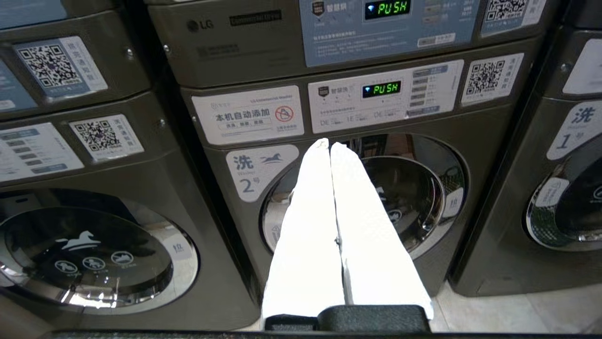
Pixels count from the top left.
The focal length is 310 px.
### From which side of the photo should a sideways-moving cover start so that the drying-instruction label near 251,116 stays visible longer than the blue label near 356,29, right or left?
Right.

### To move the view from the blue label near 356,29 over to the drying-instruction label near 251,116, should the camera pan left or right?
Left.

### Would the drying-instruction label near 251,116 have a bigger row number than the blue label near 356,29 in an image array where row 0 is the top?
Yes.

